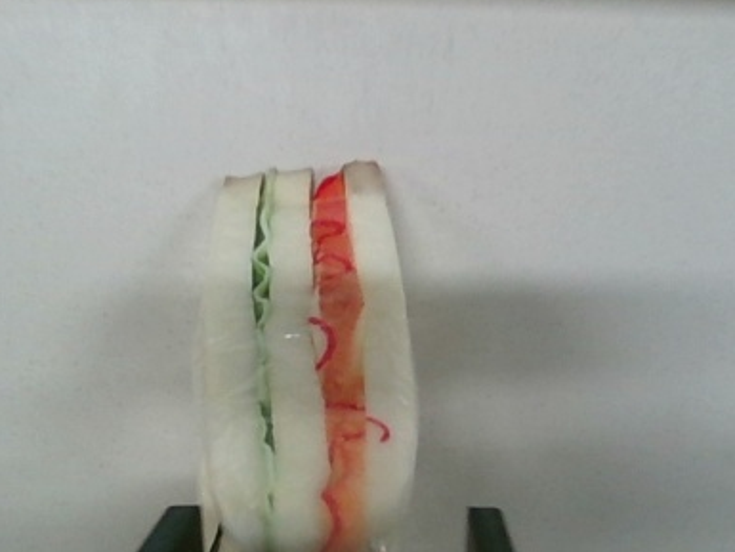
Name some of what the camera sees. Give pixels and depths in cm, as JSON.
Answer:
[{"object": "sandwich", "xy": [312, 388], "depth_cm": 15.6}, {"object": "cream tray", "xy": [8, 199], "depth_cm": 21.7}]

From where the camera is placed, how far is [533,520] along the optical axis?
0.804ft

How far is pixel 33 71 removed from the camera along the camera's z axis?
213 mm

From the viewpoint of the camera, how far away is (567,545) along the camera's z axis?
24.8cm

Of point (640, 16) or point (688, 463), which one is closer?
point (640, 16)

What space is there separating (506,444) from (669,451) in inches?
2.27

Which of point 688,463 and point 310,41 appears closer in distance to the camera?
point 310,41

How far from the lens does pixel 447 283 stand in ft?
0.761

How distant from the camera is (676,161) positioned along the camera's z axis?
234mm

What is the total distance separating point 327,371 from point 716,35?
0.168 m

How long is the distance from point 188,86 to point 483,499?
15.9 cm

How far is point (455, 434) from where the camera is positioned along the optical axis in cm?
23.8

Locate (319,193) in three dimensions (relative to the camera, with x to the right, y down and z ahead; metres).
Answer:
(-0.013, -0.022, 0.204)

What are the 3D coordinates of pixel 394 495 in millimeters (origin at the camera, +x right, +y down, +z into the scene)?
(5, 44, 148)

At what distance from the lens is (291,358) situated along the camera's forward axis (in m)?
0.160

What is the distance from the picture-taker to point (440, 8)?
22.2 centimetres

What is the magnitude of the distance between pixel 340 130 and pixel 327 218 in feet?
0.143
